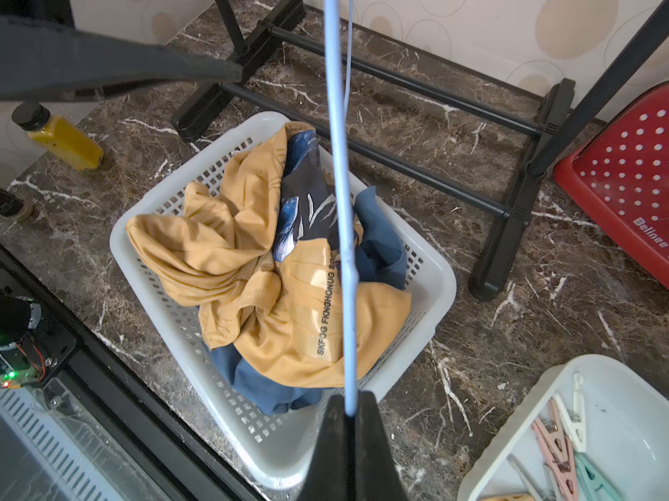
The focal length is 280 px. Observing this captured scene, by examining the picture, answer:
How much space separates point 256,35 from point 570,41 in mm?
559

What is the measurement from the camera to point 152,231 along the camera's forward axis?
0.832 ft

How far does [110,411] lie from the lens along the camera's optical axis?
15.45 inches

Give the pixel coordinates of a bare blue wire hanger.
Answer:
[343,217]

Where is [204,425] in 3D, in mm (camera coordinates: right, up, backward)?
(-163, -207, -368)

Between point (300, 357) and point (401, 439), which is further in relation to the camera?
point (401, 439)

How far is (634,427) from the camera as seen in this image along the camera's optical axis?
0.30m

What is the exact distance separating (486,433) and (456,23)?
636mm

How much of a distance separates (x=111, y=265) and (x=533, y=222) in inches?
25.86

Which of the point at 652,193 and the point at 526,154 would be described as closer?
the point at 652,193

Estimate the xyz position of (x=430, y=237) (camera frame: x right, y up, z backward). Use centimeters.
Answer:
(14.7, 1.8, -41.7)

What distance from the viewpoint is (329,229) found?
0.810 ft

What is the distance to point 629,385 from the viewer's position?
0.28 m

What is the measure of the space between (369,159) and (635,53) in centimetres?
32.4

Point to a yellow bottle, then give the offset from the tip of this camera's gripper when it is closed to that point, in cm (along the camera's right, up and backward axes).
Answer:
[62, 136], offset (-43.7, 22.0, -37.8)

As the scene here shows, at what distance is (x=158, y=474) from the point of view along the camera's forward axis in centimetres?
35.5

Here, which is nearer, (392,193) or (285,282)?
(285,282)

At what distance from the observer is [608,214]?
0.36 meters

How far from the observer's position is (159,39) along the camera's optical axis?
68.4 centimetres
